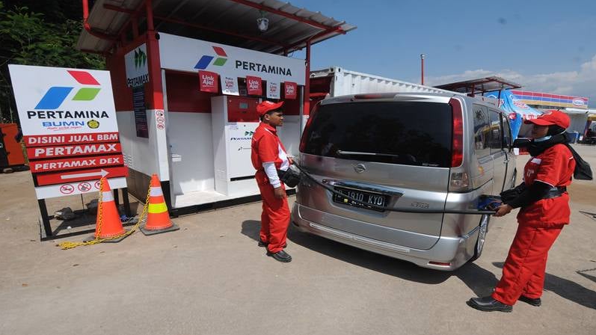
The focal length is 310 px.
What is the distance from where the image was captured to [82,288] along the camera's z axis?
3.08 meters

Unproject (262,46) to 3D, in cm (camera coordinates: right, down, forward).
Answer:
(-87, -301, 776)

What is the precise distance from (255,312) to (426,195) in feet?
6.21

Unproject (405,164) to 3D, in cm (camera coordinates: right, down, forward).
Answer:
(104, -3, 301)

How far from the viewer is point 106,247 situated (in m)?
4.06

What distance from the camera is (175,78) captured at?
6037 mm

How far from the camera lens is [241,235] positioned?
4.51 m

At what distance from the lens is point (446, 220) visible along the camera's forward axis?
9.45 feet

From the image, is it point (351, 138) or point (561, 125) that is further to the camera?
point (351, 138)

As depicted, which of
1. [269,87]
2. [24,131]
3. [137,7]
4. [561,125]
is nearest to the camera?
[561,125]

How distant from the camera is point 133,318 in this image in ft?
8.59

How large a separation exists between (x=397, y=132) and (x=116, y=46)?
6708 mm

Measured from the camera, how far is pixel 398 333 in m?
2.50

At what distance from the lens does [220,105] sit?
5956 millimetres

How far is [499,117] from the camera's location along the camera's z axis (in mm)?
4612

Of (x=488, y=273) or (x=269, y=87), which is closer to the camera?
(x=488, y=273)

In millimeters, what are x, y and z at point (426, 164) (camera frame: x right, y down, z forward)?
(1208, -32, 2925)

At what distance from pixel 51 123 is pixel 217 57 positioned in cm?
266

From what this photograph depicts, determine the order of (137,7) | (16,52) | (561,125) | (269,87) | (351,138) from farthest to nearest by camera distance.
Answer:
(16,52) → (269,87) → (137,7) → (351,138) → (561,125)

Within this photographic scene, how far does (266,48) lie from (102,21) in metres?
3.53

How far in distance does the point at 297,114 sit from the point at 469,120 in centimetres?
484

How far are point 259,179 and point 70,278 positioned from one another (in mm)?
2231

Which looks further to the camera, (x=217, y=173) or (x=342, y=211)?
(x=217, y=173)
